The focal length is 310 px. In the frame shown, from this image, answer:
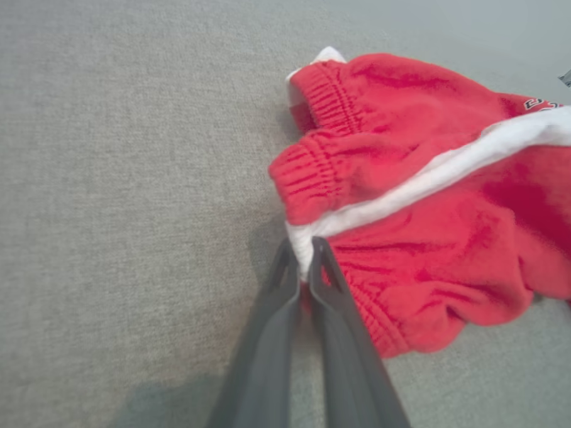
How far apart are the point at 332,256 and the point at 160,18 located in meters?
0.19

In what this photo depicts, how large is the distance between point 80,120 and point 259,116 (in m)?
0.08

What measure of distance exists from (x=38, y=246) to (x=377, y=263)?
0.395ft

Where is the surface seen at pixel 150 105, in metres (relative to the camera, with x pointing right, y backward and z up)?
(-0.063, -0.152, 0.051)

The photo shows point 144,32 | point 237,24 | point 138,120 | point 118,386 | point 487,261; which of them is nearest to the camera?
point 118,386

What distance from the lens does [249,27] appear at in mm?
222

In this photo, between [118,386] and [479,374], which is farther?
[479,374]

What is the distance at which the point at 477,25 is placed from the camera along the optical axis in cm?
72.0

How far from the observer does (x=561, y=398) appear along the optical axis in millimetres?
147

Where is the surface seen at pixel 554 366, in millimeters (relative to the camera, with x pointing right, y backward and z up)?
(152, -155, -86)

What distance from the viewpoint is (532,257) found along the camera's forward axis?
0.461 ft

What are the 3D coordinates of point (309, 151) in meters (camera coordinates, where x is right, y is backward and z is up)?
(0.008, -0.101, 0.020)

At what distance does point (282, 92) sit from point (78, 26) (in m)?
0.11

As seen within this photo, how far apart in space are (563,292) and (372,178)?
0.14 metres

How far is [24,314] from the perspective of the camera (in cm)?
9.7

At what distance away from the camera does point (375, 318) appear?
4.15 inches

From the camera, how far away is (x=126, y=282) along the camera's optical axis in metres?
0.11

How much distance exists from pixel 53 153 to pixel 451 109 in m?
0.21

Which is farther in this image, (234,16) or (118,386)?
(234,16)

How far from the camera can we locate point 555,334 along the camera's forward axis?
165 millimetres

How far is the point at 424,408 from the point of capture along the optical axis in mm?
123

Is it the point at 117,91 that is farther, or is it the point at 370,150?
the point at 117,91

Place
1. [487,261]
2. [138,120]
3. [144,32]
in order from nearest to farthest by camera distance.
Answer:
[487,261] < [138,120] < [144,32]
